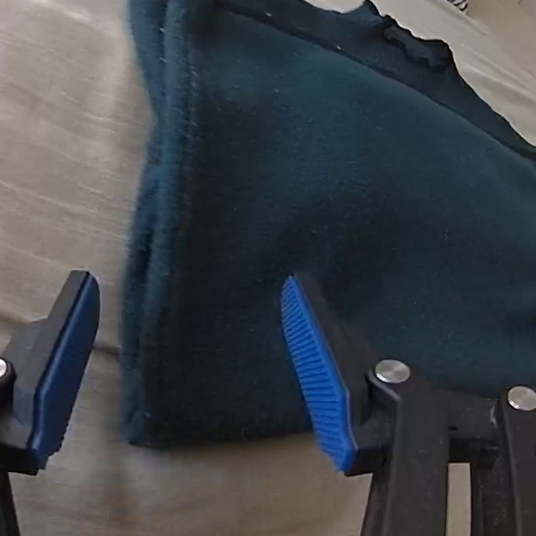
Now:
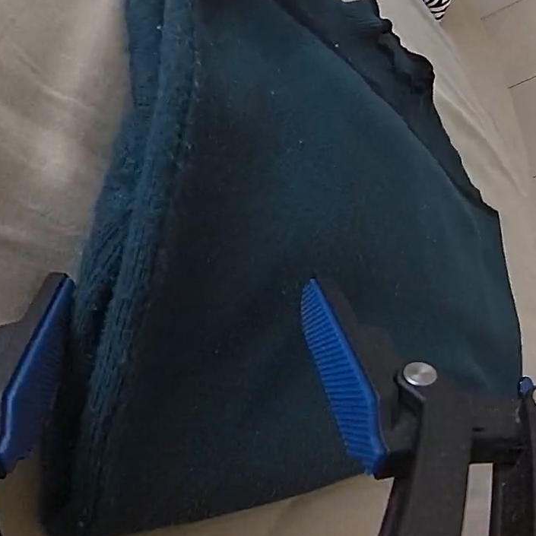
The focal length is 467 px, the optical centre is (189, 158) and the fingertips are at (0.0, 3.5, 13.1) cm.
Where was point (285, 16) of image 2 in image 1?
[280, 34]
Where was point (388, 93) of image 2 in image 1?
[407, 77]
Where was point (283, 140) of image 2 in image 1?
[292, 124]
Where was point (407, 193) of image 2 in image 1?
[436, 154]
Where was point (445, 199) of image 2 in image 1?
[493, 156]
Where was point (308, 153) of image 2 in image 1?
[319, 132]
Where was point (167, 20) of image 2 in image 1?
[167, 53]
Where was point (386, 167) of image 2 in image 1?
[406, 135]
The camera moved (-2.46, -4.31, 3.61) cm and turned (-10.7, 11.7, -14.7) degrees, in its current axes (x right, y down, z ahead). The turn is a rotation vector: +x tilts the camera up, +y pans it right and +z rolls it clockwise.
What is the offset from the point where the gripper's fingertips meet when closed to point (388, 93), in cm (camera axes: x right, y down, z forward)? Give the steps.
In image 1: (407, 77)
Lens distortion: too large to triangulate
Depth ≈ 31.5 cm
Right of the camera ≈ 14.5 cm
Down from the camera ≈ -4.7 cm
Offset = (right, down, depth) - fingertips = (14.5, -4.7, 31.5) - (0.0, 3.5, 13.1) = (14.5, -8.2, 18.4) cm
Between the fingers? no
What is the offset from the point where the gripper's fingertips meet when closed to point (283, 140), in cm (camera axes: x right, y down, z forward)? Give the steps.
In image 1: (292, 124)
Lens distortion: small
Without the rotation = (292, 124) rotated by (10.7, -11.7, 14.7) degrees = (214, 52)
Parallax in y = 52 - 140 = -88 px
Pixels from centre = 52 - 158 = -106 px
Depth = (focal length · move down - pixels from centre · move ahead) / parallax = (467 · (-4.31) - (-106) · 3.61) / (-88) = (-2012.77 - (-382.66)) / (-88) = -1630.11 / (-88) = 18.5 cm
Right of the camera = (x - centre x) · depth / focal length = (283 - 189) · 18.5 / 467 = 3.7 cm
Down from the camera = (y - centre y) · depth / focal length = (140 - 158) · 18.5 / 467 = -0.7 cm
Offset = (right, down, depth) - fingertips = (3.7, -0.7, 18.5) - (0.0, 3.5, 13.1) = (3.7, -4.2, 5.4) cm
Between the fingers? no
